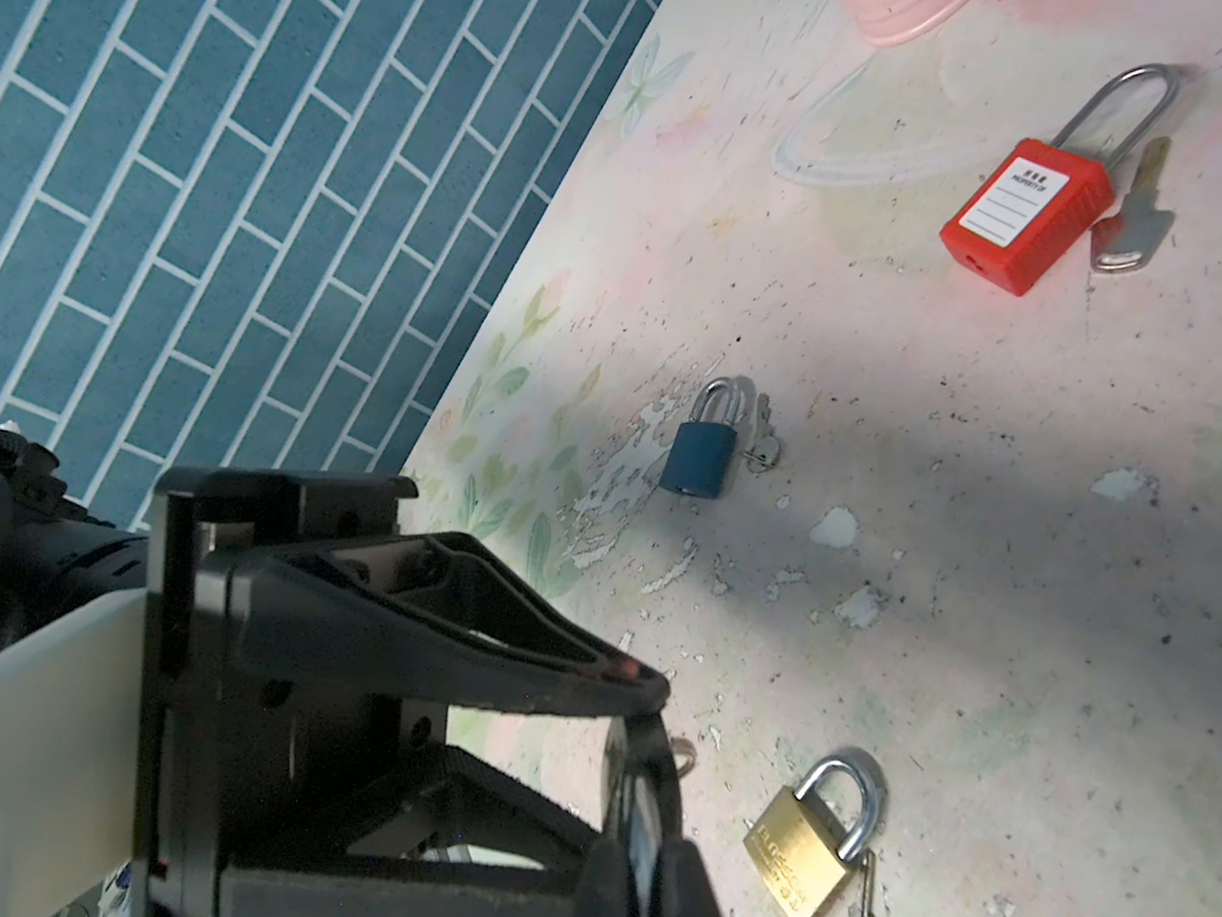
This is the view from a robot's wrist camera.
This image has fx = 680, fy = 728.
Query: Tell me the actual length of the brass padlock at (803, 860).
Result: 5.6 centimetres.
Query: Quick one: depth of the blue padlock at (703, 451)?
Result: 34.6 centimetres.
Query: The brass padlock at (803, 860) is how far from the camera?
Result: 23.5 centimetres.
